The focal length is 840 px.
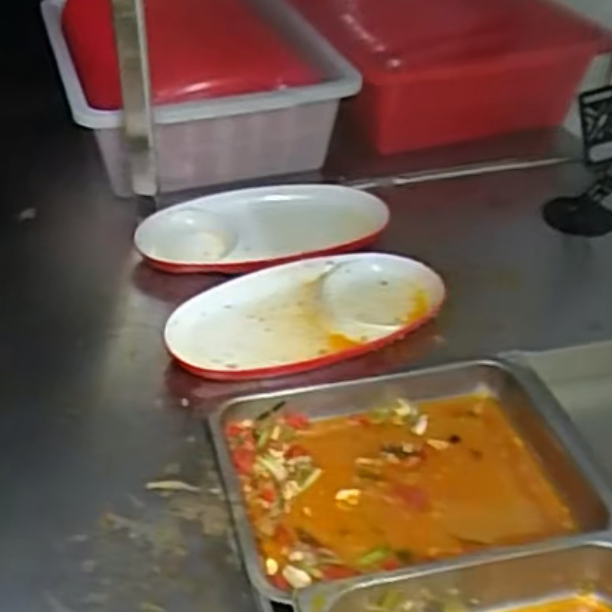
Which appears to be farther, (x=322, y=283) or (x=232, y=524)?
(x=322, y=283)

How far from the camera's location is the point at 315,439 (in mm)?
915

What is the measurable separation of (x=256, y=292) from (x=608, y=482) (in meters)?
0.44

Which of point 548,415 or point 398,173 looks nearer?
point 548,415

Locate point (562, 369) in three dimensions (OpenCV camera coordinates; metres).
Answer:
(0.289, 0.073, 0.990)

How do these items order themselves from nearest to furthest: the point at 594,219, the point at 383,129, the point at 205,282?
the point at 205,282, the point at 594,219, the point at 383,129

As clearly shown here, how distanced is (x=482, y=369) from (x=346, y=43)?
0.71 metres

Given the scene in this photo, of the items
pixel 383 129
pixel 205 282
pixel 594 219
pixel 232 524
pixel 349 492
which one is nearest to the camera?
pixel 232 524

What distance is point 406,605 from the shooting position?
2.394ft

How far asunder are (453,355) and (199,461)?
1.046 ft

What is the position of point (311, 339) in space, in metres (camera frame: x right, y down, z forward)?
(0.005, 0.039, 0.965)

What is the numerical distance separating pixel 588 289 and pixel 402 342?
0.32 meters

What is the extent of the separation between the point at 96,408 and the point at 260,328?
21.3 centimetres

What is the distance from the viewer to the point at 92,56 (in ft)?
4.76

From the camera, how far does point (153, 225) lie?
1118 millimetres

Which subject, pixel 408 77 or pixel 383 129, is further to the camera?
pixel 383 129

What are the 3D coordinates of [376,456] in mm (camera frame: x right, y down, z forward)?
(72, 156, 881)

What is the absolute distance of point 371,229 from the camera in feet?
3.74

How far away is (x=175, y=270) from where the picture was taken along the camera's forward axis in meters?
1.05

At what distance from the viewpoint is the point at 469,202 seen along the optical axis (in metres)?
1.25

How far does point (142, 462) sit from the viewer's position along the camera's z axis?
0.82 m

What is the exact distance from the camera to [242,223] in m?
1.16

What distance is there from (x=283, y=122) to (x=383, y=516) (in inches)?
23.92
